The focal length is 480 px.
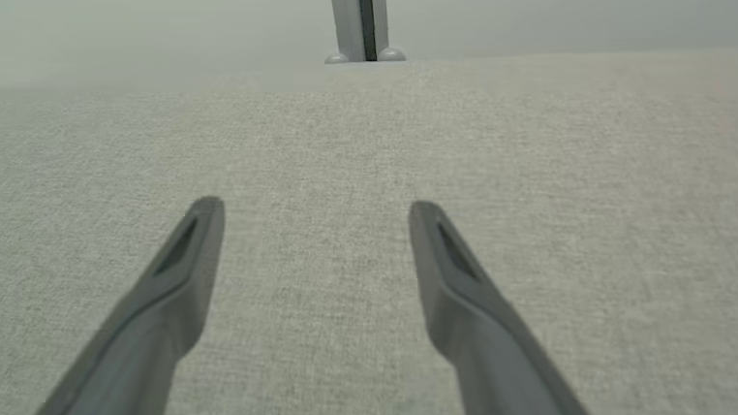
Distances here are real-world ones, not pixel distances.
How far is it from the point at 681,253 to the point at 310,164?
0.17 meters

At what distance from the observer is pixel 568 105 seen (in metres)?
0.28

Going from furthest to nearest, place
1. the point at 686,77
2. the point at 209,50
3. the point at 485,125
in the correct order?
the point at 209,50 > the point at 686,77 > the point at 485,125

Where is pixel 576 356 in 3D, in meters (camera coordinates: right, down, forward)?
(0.067, 0.048, 0.162)

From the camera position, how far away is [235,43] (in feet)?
2.19

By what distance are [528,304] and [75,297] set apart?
186 mm

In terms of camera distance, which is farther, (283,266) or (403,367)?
(283,266)

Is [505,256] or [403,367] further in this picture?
[505,256]

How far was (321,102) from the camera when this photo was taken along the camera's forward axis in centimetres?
31.1

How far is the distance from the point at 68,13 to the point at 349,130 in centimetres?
63.2

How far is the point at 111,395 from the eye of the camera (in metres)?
0.06

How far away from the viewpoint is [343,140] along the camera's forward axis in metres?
0.27

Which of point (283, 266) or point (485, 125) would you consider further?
point (485, 125)

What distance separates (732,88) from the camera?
0.29 m

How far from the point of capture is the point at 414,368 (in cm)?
16.2

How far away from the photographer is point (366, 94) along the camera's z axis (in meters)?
0.32

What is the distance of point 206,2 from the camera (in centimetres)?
63.2

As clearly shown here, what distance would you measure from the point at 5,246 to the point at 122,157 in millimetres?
82

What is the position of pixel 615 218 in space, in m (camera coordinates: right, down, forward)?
(0.102, 0.004, 0.206)

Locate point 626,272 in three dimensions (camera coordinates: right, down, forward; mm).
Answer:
(95, 24, 185)

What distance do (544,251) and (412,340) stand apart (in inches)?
2.63

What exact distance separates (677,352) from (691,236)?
0.06 metres

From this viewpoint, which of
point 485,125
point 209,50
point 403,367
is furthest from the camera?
point 209,50
